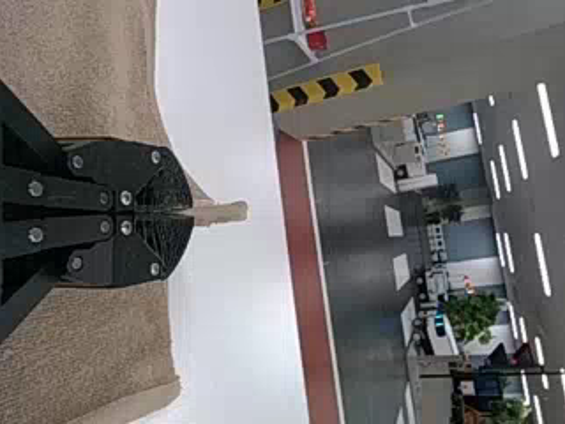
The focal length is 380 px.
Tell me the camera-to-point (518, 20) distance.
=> About 1.74 metres.
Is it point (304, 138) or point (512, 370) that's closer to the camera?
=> Point (304, 138).
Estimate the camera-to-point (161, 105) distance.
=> About 0.34 metres.
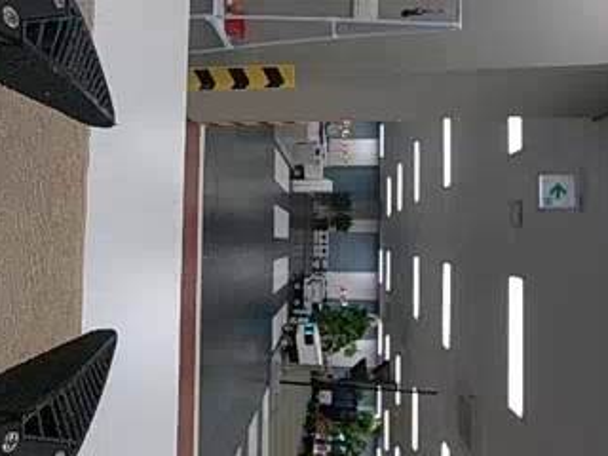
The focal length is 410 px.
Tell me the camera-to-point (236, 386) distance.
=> About 4.35 metres.
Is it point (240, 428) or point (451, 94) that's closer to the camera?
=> Point (451, 94).
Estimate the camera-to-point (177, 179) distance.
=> About 0.58 metres.
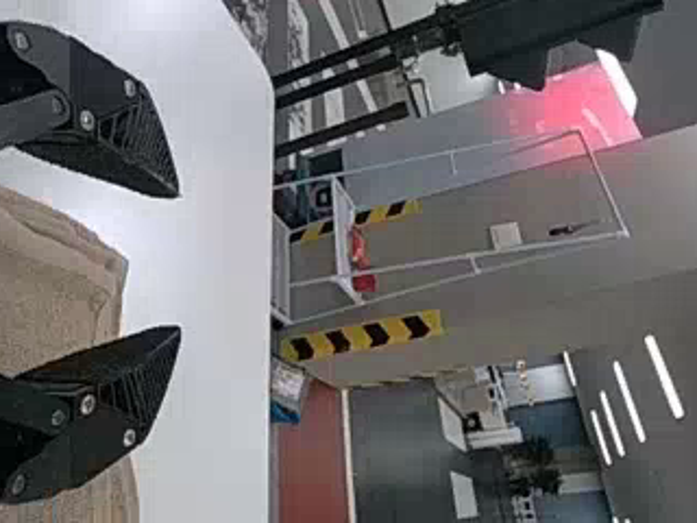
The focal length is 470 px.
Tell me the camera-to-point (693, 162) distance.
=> About 1.98 metres.
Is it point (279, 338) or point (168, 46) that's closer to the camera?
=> Point (168, 46).
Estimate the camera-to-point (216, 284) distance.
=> About 0.47 metres.
